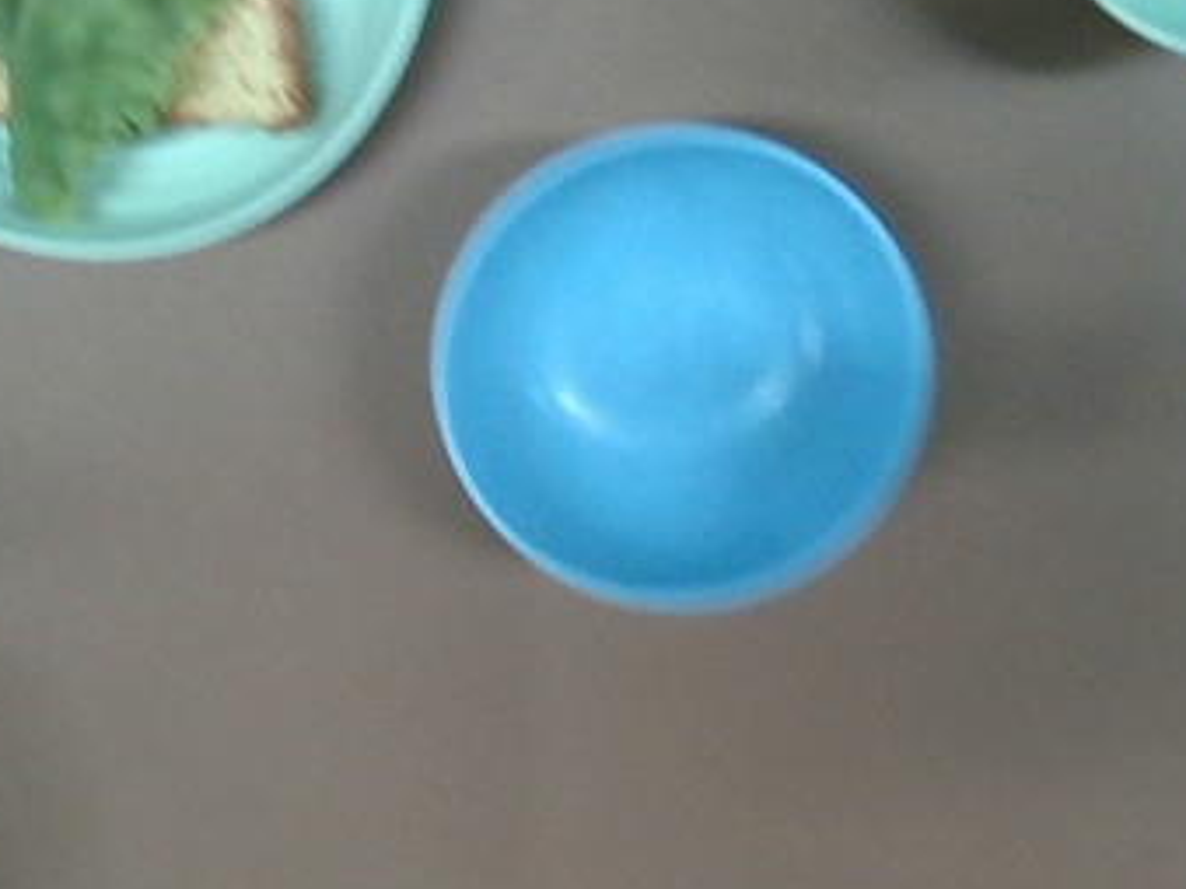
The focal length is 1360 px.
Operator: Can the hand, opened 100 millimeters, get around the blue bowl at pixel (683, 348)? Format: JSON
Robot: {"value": false}
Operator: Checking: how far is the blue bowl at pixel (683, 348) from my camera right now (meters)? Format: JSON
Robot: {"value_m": 0.415}
